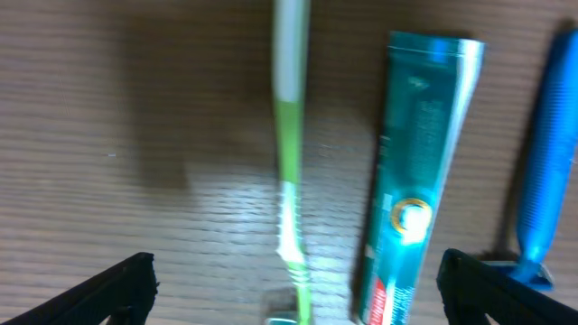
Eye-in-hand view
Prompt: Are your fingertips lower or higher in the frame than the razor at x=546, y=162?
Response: In the frame, the fingertips appear lower than the razor at x=546, y=162.

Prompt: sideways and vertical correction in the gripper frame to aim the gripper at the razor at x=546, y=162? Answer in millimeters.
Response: The gripper should go 105 mm right and 20 mm up.

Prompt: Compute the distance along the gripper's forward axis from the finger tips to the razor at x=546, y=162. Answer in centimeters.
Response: Close to 3.6 cm.

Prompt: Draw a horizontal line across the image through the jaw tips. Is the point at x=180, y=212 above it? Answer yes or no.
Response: Yes.

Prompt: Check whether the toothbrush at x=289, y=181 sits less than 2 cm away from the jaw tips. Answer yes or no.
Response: No

